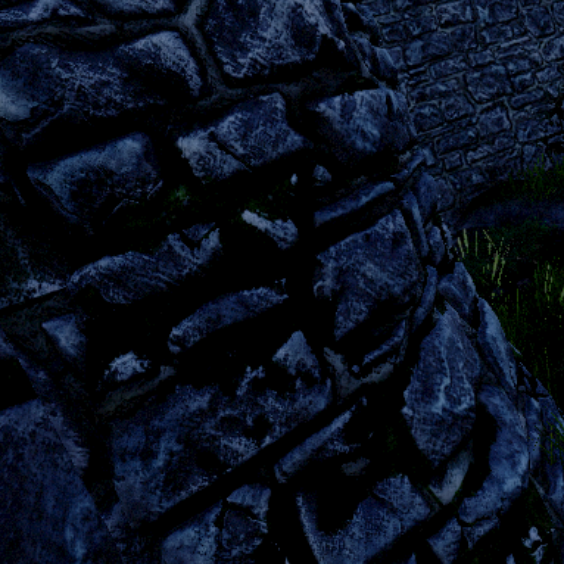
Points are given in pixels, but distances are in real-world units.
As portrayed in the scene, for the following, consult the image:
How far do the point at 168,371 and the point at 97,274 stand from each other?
435mm

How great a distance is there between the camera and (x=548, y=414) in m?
3.28

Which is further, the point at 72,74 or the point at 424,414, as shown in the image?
the point at 424,414

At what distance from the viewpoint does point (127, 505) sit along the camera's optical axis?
1772 millimetres

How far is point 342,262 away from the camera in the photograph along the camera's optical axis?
6.98 feet

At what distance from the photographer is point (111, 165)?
1.78 meters

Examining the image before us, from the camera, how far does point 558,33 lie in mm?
10267

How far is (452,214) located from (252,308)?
9.51m

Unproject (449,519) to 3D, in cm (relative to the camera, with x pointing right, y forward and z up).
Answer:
(78, 218, -108)

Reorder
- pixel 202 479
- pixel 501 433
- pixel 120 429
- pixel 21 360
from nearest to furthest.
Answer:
pixel 21 360, pixel 120 429, pixel 202 479, pixel 501 433

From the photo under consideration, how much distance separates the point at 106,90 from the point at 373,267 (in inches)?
51.1

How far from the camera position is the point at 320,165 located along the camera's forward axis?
213 cm

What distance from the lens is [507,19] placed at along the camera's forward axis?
1009 centimetres

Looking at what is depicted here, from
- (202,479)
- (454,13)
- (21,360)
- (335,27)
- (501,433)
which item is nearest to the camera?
(21,360)

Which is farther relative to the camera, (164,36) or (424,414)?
(424,414)

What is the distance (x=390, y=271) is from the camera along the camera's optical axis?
7.34 feet

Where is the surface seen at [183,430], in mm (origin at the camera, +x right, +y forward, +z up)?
(-344, 1871, -538)

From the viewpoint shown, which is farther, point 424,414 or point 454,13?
point 454,13

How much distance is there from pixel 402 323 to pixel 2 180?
171cm

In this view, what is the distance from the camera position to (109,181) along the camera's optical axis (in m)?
1.79

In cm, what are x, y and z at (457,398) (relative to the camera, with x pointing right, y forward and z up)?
(89, 233, -58)

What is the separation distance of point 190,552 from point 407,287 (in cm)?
139

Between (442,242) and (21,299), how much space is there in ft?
8.91
